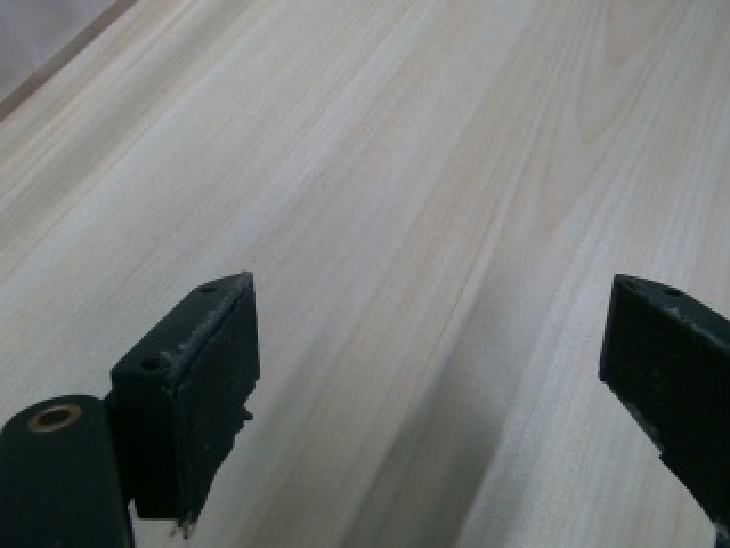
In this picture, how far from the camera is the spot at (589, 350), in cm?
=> 13.9cm, roughly.
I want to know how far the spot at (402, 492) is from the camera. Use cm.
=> Looks like 12.0cm.
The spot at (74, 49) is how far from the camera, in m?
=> Its depth is about 0.156m.
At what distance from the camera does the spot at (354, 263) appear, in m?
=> I'd estimate 0.142m.
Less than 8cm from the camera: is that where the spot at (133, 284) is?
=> nope
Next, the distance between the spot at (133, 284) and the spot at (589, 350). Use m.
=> 0.127m or so.
